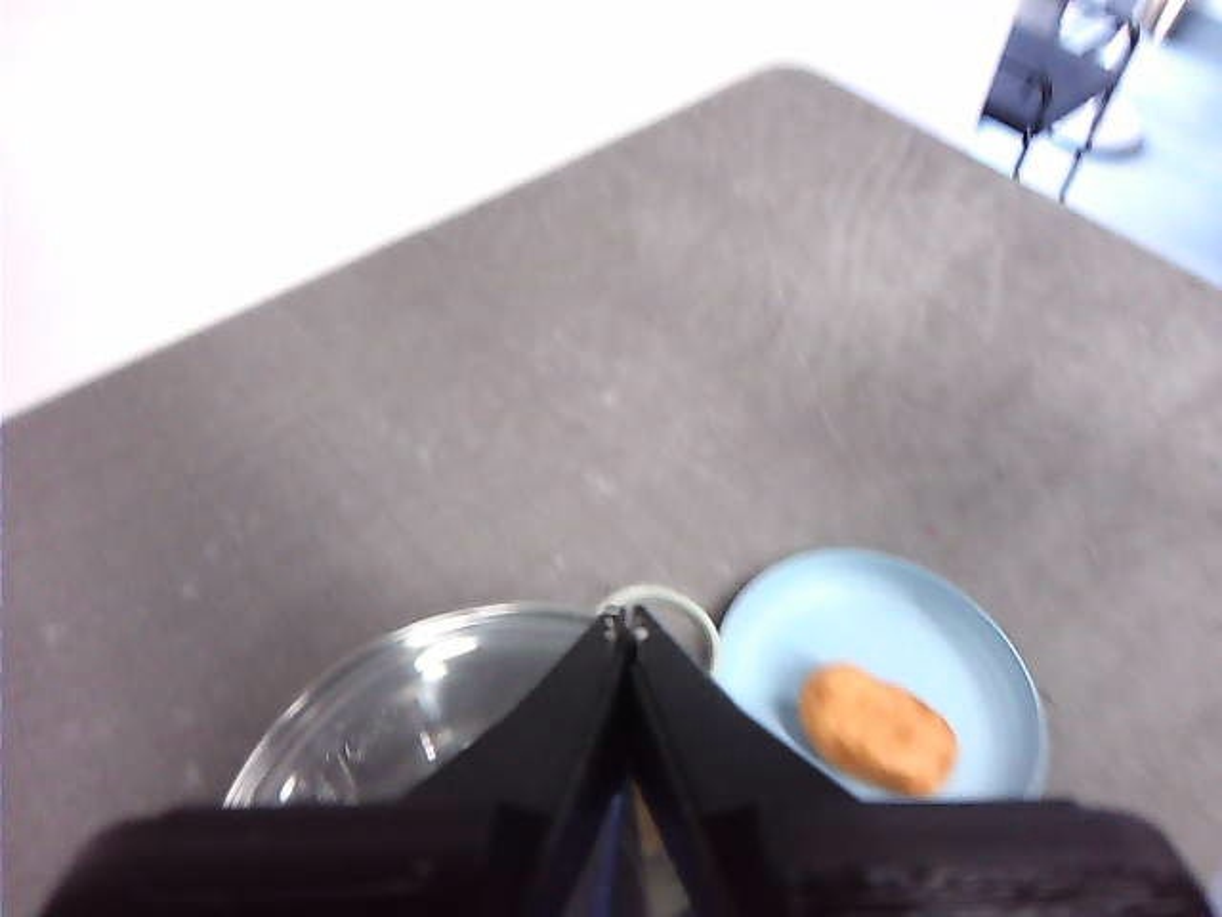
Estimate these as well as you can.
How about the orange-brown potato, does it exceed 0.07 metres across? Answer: no
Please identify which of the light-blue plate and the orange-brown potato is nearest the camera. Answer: the orange-brown potato
